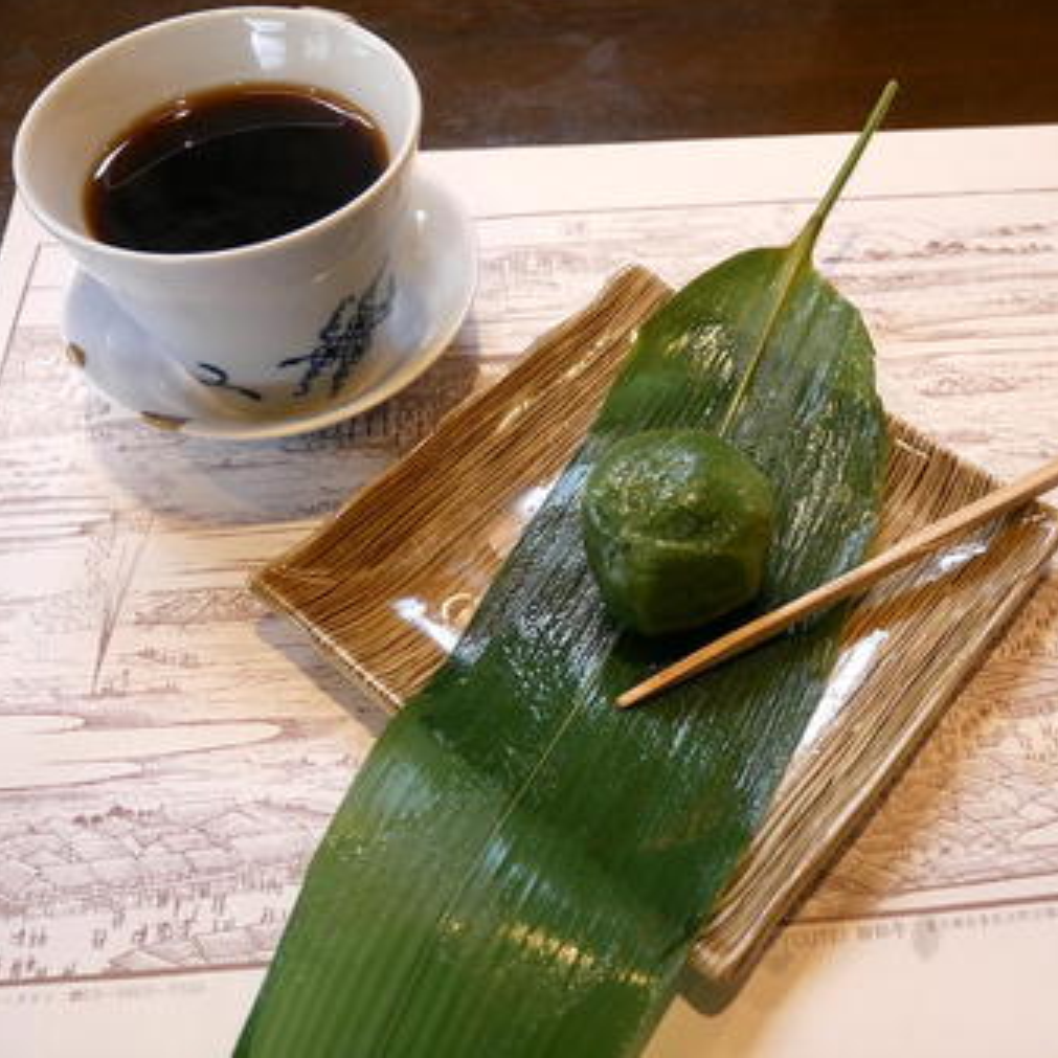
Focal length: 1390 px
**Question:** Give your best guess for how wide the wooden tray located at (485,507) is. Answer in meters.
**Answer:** 0.125 meters

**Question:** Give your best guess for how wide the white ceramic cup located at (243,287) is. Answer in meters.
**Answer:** 0.084 meters

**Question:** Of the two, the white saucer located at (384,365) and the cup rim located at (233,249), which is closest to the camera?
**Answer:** The cup rim

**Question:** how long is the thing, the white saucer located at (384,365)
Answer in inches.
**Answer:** 3.4 inches

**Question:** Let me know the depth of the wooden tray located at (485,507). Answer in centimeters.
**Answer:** 28.9 centimeters

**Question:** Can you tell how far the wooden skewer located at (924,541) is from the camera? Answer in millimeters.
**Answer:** 269 millimeters

